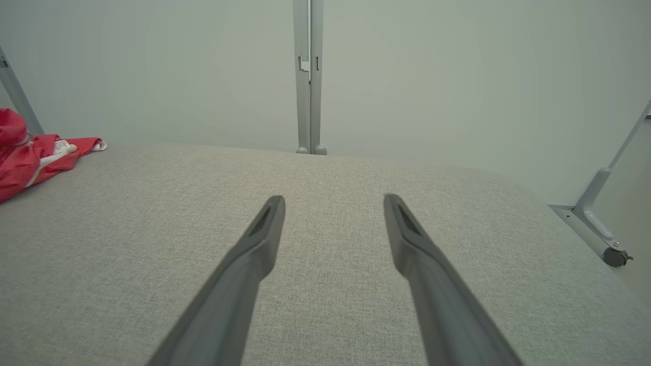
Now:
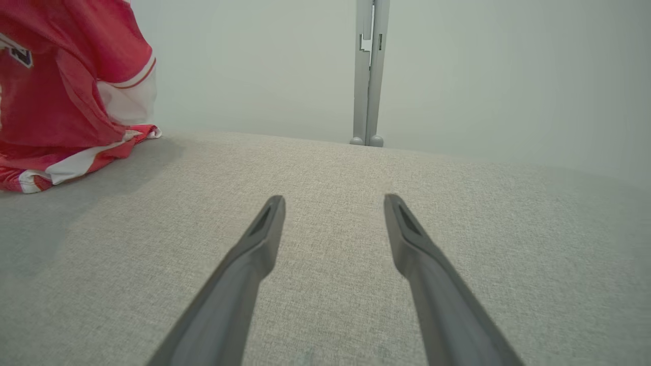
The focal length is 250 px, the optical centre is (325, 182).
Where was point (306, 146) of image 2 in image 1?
[249, 154]
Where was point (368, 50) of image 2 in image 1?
[307, 69]
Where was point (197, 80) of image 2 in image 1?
[142, 92]
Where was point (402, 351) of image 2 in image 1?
[308, 296]
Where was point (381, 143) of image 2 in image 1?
[325, 152]
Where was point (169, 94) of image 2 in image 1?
[112, 106]
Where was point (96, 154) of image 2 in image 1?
[43, 166]
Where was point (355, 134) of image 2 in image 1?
[300, 144]
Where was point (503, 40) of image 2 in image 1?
[416, 64]
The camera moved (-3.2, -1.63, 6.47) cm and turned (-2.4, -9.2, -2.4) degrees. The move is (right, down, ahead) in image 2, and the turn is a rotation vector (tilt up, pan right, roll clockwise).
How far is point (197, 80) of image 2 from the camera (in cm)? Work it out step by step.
Match in image 1: (142, 92)
Lens distortion: small
Corrected for the turn = (142, 92) rotated by (2.4, 9.2, 2.4) degrees = (199, 83)
Disparity in y = 83 − 80 = 3 px, too small to triangulate
Depth by eye ≈ 73.9 cm
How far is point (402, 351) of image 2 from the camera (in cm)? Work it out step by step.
Match in image 1: (308, 296)
Lens distortion: small
Corrected for the turn = (308, 296) rotated by (2.4, 9.2, 2.4) degrees = (344, 284)
Disparity in y = 284 − 351 = -67 px
Pixels from centre = 284 − 182 = 102 px
Depth = (focal length × move down − pixels from centre × move ahead) ÷ disparity = (250 × (-1.63) − 102 × 6.47) ÷ (-67) = (-407.5 − 659.94) ÷ (-67) = -1067.44 ÷ (-67) = 15.9 cm
